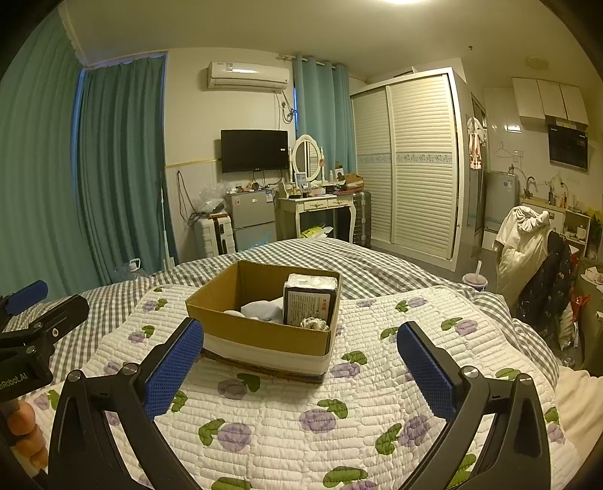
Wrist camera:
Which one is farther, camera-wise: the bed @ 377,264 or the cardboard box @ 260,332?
The bed
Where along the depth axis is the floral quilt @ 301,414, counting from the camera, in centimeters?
25.2 centimeters
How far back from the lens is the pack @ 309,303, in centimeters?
36.1 centimeters
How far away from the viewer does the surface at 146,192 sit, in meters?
1.791 meters
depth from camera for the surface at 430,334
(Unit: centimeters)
32.8 centimeters
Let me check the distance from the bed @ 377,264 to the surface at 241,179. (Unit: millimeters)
1931 millimeters
